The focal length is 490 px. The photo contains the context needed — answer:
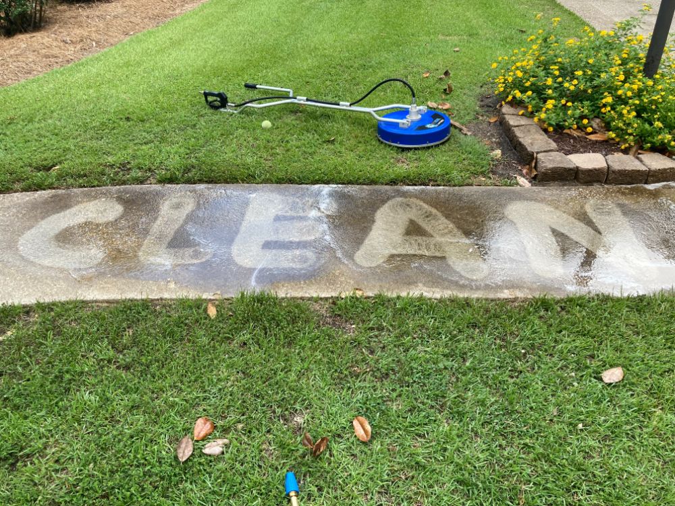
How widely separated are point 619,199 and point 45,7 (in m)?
9.11

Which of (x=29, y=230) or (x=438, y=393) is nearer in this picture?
(x=438, y=393)

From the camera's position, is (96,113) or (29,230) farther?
(96,113)

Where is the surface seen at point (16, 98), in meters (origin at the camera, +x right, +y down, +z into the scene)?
(-3.21, -1.54, 4.85)

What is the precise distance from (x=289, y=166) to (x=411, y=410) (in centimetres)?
217

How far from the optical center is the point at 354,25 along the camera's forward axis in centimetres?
683

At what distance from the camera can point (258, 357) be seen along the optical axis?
2117mm

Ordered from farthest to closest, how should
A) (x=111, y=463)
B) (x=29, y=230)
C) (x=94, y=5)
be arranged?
1. (x=94, y=5)
2. (x=29, y=230)
3. (x=111, y=463)

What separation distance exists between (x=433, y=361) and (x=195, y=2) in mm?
9301

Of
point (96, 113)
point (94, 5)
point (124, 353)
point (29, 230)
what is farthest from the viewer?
point (94, 5)

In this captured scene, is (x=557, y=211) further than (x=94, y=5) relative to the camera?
No

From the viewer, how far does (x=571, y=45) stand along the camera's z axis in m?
4.29

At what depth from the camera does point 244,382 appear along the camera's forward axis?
2010mm

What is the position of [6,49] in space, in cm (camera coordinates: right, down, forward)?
(-445, -274, 652)

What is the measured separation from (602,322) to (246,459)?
5.54 ft

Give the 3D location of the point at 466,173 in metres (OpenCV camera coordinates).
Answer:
(0.93, -0.57, 3.48)

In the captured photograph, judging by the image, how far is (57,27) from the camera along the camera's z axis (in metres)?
7.48

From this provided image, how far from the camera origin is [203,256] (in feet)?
9.05

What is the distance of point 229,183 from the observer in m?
3.46

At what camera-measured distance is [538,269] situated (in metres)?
2.59

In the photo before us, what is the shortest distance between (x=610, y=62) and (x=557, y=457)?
354cm

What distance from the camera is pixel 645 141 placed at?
3537 mm

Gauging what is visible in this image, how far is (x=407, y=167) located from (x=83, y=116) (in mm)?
3026
